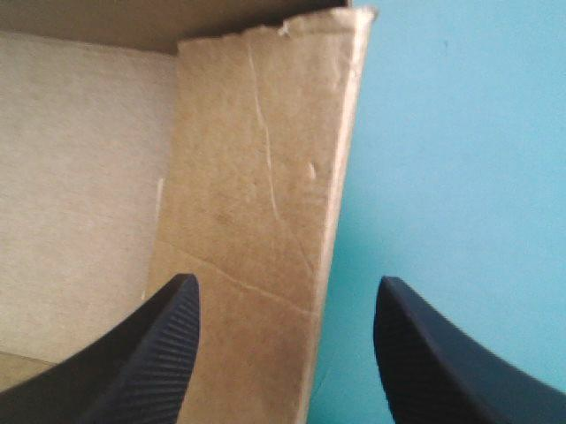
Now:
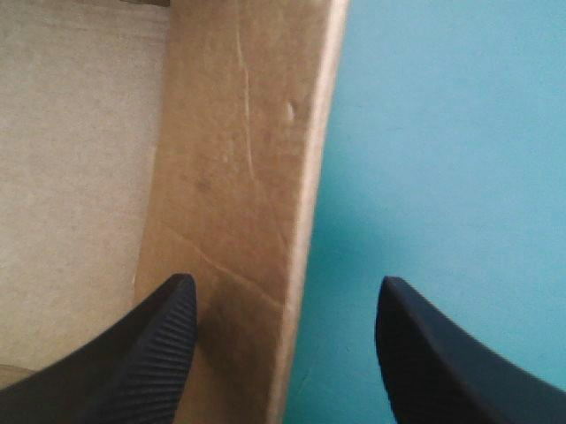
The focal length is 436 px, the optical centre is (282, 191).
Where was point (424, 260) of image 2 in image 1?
[423, 271]
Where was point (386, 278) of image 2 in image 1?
on the gripper
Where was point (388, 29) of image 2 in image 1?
[389, 85]
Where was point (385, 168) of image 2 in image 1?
[389, 195]
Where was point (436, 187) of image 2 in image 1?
[431, 211]
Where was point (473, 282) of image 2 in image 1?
[464, 289]
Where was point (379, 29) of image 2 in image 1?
[382, 85]
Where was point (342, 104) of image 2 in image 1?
[353, 144]
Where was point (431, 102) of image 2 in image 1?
[425, 142]
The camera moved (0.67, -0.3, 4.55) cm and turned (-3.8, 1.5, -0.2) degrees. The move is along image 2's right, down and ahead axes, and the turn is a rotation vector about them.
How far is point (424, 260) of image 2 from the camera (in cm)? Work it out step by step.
Same point in image 1: (423, 271)
Lens distortion: small
With the camera's turn undone = (423, 271) rotated by (3.8, -1.5, 0.2) degrees = (409, 241)
Shift in y = 241 − 260 = -19 px
Pixels from centre = 241 − 191 = 50 px
Depth = (focal length × move down − pixels from centre × move ahead) / shift = (436 × (-0.3) − 50 × 4.55) / (-19) = (-130.8 − 227.5) / (-19) = -358.3 / (-19) = 18.9 cm
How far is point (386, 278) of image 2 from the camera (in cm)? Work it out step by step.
Same point in image 1: it moves with the camera, so can't triangulate
Depth by eye ≈ 11.7 cm
